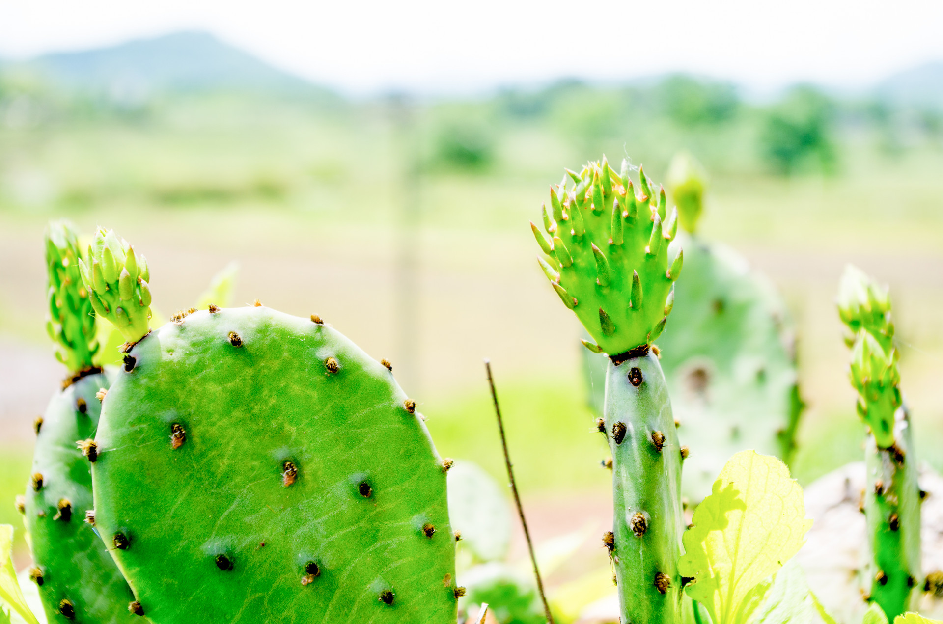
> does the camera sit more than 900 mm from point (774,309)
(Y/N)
N.
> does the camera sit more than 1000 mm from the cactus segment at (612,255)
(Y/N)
N.
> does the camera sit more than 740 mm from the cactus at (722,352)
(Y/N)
N.
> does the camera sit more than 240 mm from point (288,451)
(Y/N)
Y.
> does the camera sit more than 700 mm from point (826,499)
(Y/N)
N.
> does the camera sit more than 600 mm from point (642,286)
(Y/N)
N.
